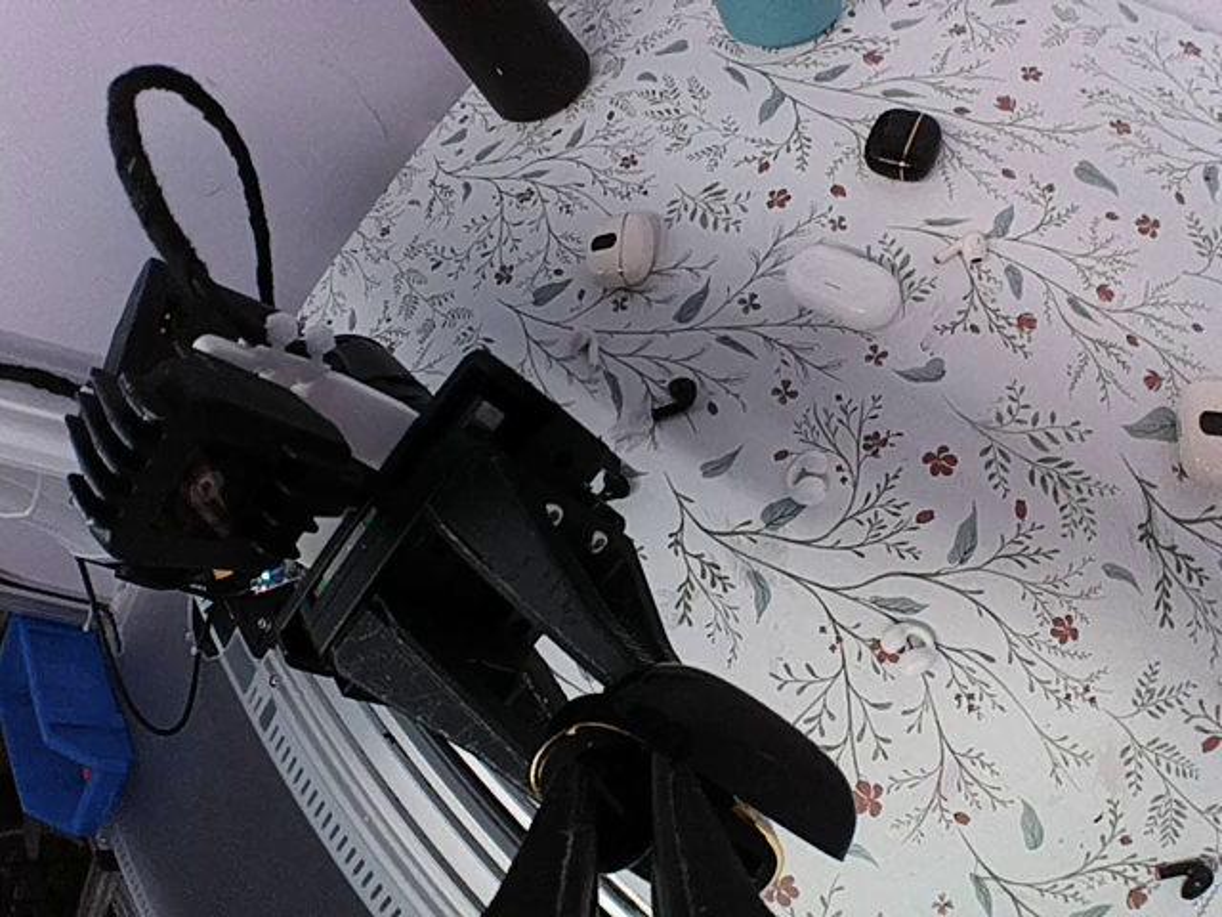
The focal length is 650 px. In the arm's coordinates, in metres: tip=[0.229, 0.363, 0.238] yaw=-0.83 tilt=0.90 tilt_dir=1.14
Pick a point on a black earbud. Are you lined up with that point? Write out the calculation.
Black earbud: at (680, 386)
Where the gripper would land, going straight down: (621, 788)
Error right in the image ≈ -0.064 m (measured in the arm's xy plane; from this camera angle, the point appears right of the landing spot)
Error up in the image ≈ 0.183 m
Image right, in the arm's axes = (cos(yaw), sin(yaw)) = (cos(-0.83), sin(-0.83)) = (0.675, -0.738)
Image up, in the arm's axes = (-sin(yaw), cos(yaw)) = (0.738, 0.675)
Move = error right · image right + error up · image up = -0.064 · (0.675, -0.738) + 0.183 · (0.738, 0.675) = (0.092, 0.171) m
Target = tip + move = (0.229, 0.363) + (0.092, 0.171) = (0.321, 0.534) m
Length of the move = √(0.092² + 0.171²) = 0.194 m
Lined up (within 0.02 m)? 0.194 ≥ 0.02, so no
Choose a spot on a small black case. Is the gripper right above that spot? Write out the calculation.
Small black case: at (905, 138)
Where the gripper would land, going straight down: (621, 788)
Error right in the image ≈ 0.099 m
Error up in the image ≈ 0.309 m
Image right, in the arm's axes = (cos(yaw), sin(yaw)) = (cos(-0.83), sin(-0.83)) = (0.675, -0.738)
Image up, in the arm's axes = (-sin(yaw), cos(yaw)) = (0.738, 0.675)
Move = error right · image right + error up · image up = 0.099 · (0.675, -0.738) + 0.309 · (0.738, 0.675) = (0.295, 0.136) m
Target = tip + move = (0.229, 0.363) + (0.295, 0.136) = (0.524, 0.499) m
Length of the move = √(0.295² + 0.136²) = 0.325 m
Lined up (within 0.02 m)? 0.325 ≥ 0.02, so no
